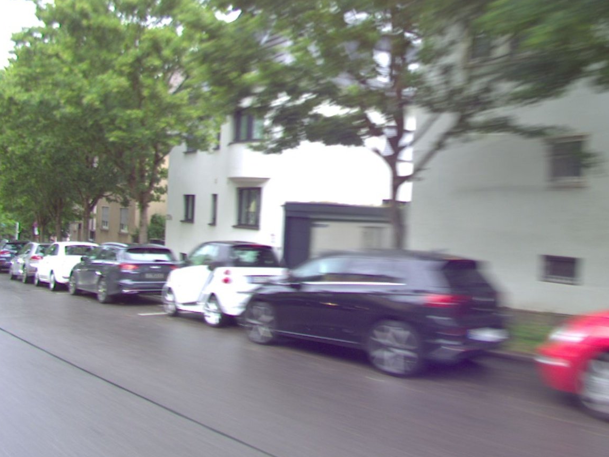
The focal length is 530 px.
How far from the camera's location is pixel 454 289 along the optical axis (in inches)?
223

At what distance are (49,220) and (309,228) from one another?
88.1 ft

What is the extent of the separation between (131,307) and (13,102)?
784cm

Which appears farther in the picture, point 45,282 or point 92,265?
point 45,282

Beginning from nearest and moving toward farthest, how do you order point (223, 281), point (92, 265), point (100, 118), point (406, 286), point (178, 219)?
point (406, 286), point (223, 281), point (92, 265), point (100, 118), point (178, 219)

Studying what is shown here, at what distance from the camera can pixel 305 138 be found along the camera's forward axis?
1082 cm

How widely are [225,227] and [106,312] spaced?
388 inches

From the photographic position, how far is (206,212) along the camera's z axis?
22684 millimetres

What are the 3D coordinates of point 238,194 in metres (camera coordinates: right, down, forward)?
(-2.49, -1.28, 20.87)

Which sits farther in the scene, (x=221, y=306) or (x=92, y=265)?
(x=92, y=265)

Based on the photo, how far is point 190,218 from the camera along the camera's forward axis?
2429cm

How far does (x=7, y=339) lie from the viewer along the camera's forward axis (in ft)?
26.8

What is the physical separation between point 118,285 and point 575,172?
10638mm

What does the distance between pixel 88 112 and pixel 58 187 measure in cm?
1387

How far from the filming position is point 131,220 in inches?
1253

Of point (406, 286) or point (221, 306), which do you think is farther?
point (221, 306)

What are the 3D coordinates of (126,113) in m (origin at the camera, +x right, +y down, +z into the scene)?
(-4.91, -3.10, 15.52)

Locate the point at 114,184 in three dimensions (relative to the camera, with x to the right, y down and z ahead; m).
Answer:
(-7.82, -1.79, 23.20)

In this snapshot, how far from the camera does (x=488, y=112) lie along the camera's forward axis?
8.67 m

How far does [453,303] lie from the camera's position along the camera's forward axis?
563 centimetres

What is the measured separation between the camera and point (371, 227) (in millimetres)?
15171

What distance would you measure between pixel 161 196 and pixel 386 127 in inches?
966

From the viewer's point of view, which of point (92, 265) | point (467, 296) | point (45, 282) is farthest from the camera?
point (45, 282)
